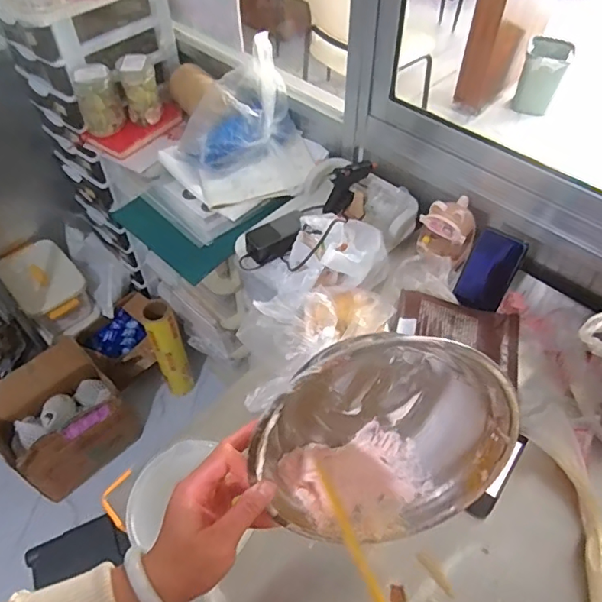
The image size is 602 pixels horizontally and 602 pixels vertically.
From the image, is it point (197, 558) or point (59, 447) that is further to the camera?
point (59, 447)

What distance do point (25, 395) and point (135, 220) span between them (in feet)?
2.11

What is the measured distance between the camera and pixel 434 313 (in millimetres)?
827

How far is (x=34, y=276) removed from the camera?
1.58 m

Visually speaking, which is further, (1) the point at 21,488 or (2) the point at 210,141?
(1) the point at 21,488

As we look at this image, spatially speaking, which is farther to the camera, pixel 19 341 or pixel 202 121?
pixel 19 341

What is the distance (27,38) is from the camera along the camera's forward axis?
109.5 cm

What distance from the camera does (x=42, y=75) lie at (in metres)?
1.22

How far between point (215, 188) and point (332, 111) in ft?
1.06

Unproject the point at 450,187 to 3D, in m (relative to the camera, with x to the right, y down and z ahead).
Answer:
(0.313, -0.238, 1.080)

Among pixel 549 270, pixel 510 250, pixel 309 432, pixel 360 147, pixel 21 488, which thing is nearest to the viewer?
pixel 309 432

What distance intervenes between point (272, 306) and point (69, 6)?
0.82 metres

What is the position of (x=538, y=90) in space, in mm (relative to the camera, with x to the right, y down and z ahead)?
(1090, -967, 2368)

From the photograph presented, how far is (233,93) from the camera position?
1.16 metres

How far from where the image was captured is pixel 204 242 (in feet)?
3.45

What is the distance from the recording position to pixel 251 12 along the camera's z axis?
1361 mm

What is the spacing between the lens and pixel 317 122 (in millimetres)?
1188

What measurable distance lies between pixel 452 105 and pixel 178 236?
6.313 feet

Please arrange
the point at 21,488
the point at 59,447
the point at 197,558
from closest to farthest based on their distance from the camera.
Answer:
the point at 197,558
the point at 59,447
the point at 21,488

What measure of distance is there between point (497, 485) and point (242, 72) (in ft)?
3.18

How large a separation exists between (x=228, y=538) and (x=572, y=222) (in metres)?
0.87

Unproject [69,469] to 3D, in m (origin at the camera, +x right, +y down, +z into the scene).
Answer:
(-0.606, 0.442, 1.351)

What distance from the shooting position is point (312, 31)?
7.020 feet
